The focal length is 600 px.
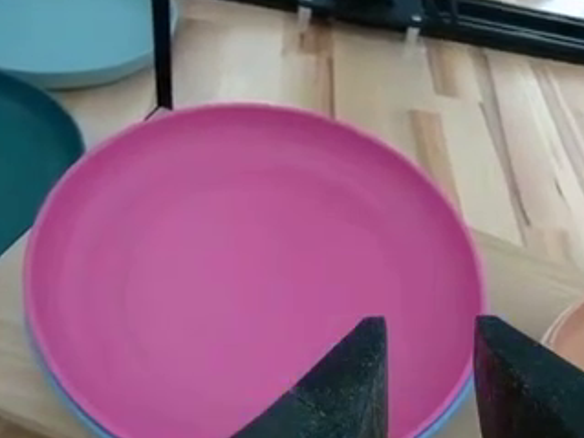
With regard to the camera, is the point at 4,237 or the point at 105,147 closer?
the point at 105,147

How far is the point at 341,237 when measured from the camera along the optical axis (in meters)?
0.302

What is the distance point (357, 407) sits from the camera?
0.227 feet

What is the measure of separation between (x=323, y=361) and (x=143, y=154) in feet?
0.732

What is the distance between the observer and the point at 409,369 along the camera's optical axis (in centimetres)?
25.1

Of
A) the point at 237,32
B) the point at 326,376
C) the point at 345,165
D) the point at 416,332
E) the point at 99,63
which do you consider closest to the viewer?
the point at 326,376

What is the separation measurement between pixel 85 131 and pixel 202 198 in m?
0.168

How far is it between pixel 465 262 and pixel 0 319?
208mm

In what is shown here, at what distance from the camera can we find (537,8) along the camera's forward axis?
65.2 cm

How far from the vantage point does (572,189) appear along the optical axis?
457 millimetres

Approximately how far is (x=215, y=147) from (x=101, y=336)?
10.8cm

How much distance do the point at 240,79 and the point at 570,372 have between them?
1.465ft

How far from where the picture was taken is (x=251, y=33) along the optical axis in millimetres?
547

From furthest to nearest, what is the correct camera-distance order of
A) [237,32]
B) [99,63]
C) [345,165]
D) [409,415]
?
[237,32], [99,63], [345,165], [409,415]

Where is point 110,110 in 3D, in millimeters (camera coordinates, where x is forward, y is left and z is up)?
(446, 126, 76)

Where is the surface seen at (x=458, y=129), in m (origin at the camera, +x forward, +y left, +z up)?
(0.492, -0.143, 0.077)

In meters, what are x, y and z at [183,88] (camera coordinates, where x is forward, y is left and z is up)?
(0.475, 0.080, 0.100)

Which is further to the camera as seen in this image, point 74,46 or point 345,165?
point 74,46

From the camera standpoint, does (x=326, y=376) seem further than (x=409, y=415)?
No

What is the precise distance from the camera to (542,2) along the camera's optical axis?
0.665 m

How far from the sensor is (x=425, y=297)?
0.908 feet

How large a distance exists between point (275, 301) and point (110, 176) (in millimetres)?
92

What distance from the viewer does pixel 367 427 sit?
0.071m
